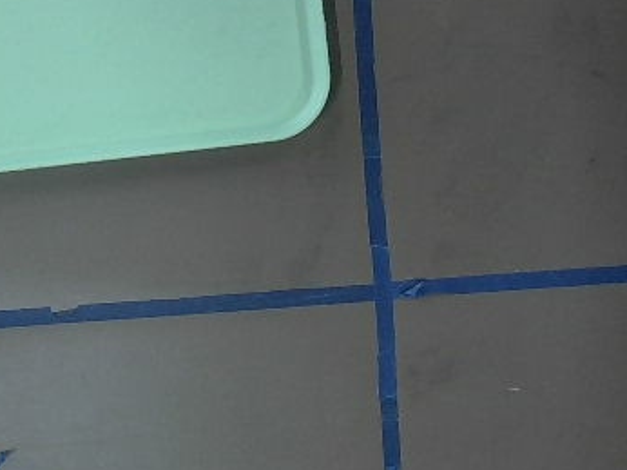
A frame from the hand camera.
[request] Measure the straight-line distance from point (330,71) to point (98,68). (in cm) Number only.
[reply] 13
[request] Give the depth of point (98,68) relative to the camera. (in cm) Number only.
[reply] 47
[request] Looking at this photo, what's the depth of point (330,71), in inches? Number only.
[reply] 19
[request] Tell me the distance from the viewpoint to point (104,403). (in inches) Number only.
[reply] 19
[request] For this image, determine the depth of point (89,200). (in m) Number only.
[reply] 0.48
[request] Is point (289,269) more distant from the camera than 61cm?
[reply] no
